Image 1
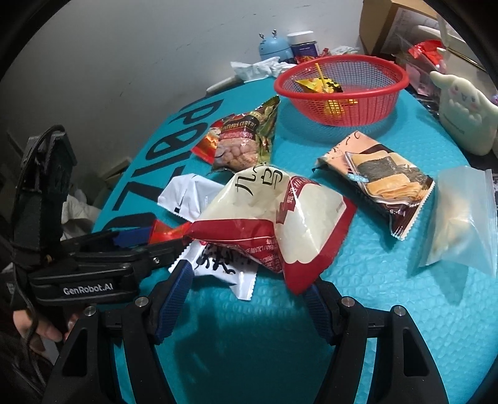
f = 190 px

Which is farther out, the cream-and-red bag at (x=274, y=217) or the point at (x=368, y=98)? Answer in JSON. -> {"estimate": "point at (x=368, y=98)"}
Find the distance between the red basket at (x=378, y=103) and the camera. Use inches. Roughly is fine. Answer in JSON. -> {"estimate_in": 5}
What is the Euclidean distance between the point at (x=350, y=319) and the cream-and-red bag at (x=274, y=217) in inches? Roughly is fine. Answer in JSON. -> {"estimate_in": 3}
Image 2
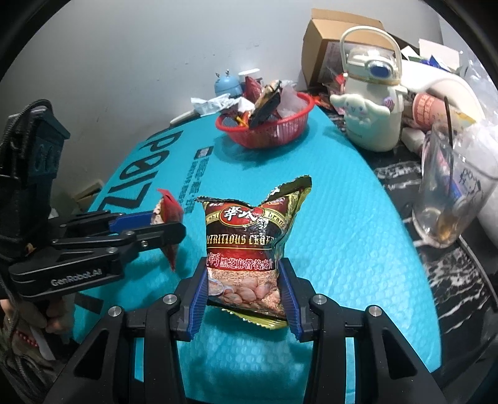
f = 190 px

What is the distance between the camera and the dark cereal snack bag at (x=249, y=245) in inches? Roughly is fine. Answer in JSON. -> {"estimate_in": 4}
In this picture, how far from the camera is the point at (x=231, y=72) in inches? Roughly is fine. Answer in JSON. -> {"estimate_in": 20}
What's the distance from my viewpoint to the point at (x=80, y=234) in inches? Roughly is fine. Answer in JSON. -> {"estimate_in": 5}
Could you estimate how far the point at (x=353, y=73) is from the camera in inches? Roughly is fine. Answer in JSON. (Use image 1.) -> {"estimate_in": 8}
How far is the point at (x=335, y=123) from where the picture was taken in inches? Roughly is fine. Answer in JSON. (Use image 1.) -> {"estimate_in": 7}
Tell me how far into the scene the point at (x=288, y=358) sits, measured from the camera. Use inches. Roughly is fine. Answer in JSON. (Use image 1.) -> {"estimate_in": 4}
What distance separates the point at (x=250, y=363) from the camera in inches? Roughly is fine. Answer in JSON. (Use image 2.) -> {"estimate_in": 5}
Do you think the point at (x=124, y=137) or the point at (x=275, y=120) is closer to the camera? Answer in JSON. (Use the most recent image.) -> {"estimate": "point at (x=275, y=120)"}
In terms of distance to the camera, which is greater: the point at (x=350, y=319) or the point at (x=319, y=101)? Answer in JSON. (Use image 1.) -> {"estimate": "point at (x=319, y=101)"}
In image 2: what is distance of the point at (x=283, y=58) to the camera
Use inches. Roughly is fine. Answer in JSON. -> {"estimate_in": 18}
